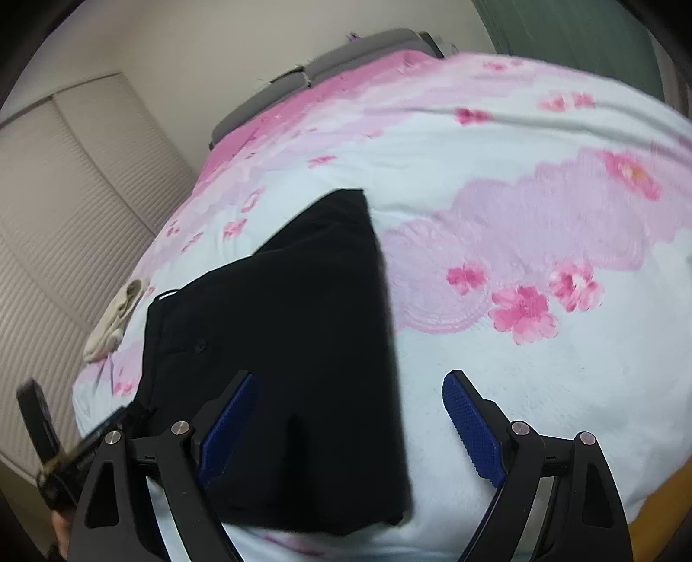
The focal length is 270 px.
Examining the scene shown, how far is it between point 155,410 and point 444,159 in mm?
414

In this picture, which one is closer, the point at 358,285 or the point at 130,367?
the point at 358,285

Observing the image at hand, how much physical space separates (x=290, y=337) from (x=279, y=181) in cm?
28.7

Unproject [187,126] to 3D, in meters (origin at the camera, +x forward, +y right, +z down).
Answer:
(1.740, -1.495, -1.613)

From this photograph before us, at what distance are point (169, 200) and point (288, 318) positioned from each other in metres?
2.268

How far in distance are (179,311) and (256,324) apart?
0.161 metres

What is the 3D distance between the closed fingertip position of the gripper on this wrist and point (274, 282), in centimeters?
13.3

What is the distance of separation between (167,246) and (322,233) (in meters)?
0.703

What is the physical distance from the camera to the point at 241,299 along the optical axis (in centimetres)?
24.2

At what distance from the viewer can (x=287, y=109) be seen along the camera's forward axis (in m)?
1.193

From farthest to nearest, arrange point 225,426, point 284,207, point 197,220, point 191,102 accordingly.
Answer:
point 191,102 > point 197,220 > point 284,207 > point 225,426

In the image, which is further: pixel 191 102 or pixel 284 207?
pixel 191 102

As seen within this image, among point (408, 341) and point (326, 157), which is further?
point (326, 157)

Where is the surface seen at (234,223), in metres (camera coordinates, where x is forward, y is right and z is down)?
(0.391, -0.184, -0.124)

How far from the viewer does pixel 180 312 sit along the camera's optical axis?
290mm

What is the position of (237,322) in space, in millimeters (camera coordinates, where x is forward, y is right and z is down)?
(230, -102, 21)

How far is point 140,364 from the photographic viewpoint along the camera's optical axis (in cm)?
32.8

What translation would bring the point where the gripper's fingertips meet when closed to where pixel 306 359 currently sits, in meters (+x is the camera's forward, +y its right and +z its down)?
(0.041, -0.028, 0.003)

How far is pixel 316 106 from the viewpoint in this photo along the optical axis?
0.867m

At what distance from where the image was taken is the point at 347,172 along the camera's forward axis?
0.297 meters

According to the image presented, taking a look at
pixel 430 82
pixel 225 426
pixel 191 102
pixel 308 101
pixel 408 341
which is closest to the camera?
pixel 225 426

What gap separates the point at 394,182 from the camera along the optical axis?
0.246m

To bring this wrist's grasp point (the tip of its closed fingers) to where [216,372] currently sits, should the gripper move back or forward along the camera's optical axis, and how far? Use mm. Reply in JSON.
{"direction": "forward", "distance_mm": 81}

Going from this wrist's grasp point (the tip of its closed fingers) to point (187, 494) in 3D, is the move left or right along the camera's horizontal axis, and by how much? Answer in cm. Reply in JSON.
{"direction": "left", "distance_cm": 4.1}

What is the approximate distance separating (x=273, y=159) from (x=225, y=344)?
44.6cm

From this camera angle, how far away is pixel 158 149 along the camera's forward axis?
1.650 metres

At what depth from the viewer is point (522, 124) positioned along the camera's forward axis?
20.2cm
